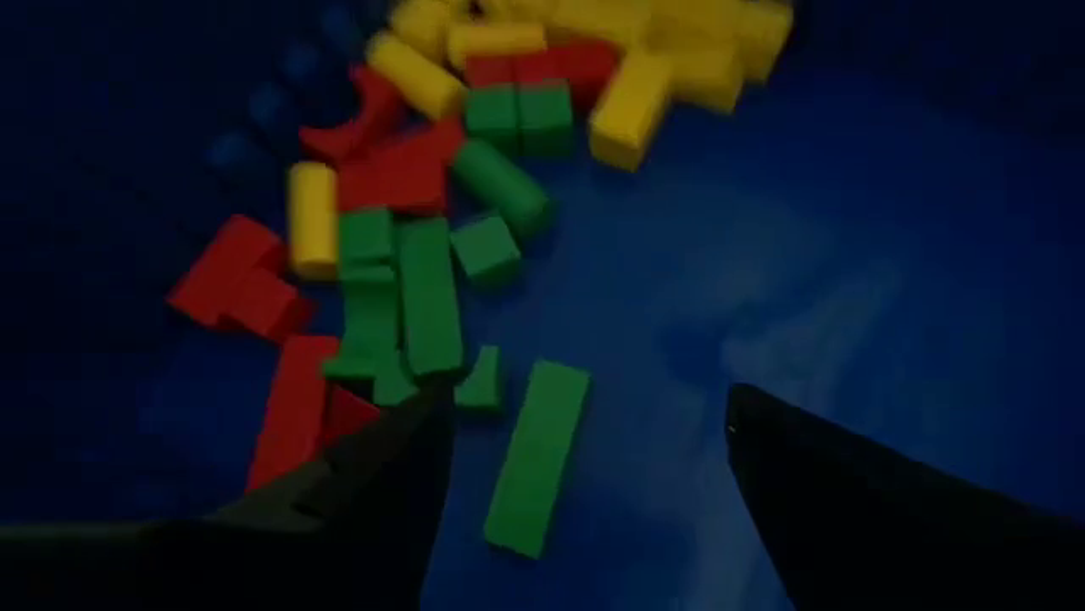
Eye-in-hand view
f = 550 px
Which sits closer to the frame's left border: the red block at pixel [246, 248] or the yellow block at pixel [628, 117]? The red block
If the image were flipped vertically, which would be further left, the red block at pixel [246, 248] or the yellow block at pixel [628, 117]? The red block
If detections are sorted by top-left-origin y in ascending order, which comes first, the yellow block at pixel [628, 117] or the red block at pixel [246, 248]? The yellow block
